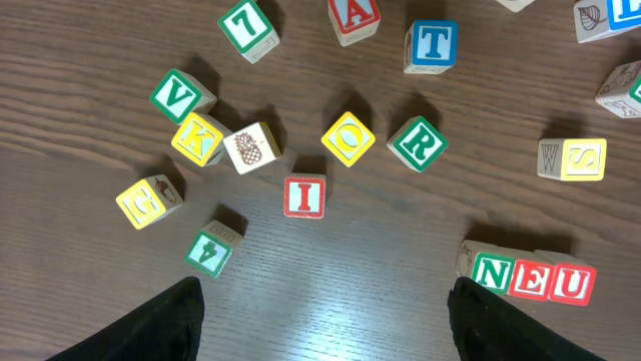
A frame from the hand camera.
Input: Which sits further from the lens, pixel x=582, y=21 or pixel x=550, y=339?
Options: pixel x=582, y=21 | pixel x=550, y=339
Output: pixel x=582, y=21
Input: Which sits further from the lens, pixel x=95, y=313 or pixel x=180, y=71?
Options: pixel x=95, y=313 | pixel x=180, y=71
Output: pixel x=95, y=313
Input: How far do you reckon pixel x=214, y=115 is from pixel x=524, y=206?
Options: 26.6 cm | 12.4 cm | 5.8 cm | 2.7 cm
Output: 26.6 cm
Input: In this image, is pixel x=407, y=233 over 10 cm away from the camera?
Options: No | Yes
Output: Yes
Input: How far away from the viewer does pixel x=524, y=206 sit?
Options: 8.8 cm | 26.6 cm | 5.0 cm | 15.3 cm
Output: 26.6 cm
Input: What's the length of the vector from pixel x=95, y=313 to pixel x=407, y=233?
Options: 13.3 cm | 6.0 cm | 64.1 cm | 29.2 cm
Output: 29.2 cm
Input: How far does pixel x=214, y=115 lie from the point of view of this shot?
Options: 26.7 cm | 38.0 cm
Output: 26.7 cm
